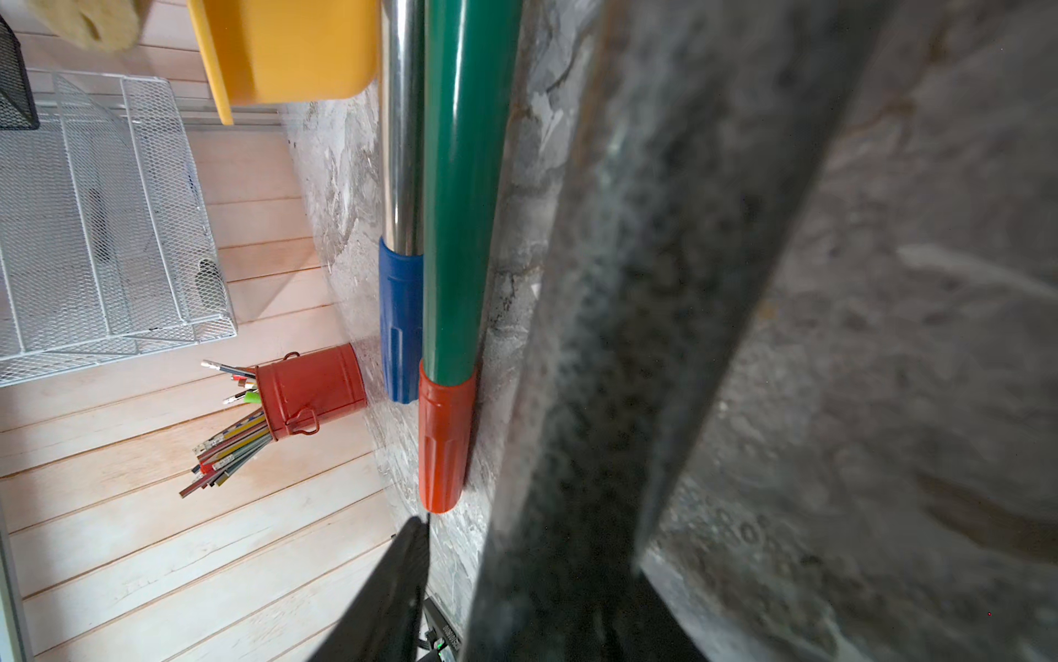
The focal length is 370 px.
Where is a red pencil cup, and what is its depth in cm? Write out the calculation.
Position in the image: (310, 387)
Edge pixels: (302, 355), (320, 425)
Size in the image = sqrt((320 - 302)^2 + (425 - 355)^2) = 72 px
Real size: about 9.0 cm
Distance from the camera = focal length * real size / size in the image = 370 * 9.0 / 72 = 46.2 cm
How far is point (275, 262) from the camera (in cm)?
63.1
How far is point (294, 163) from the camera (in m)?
0.616
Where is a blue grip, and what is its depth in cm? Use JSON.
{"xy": [398, 267], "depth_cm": 17.1}
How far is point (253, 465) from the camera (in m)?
0.582
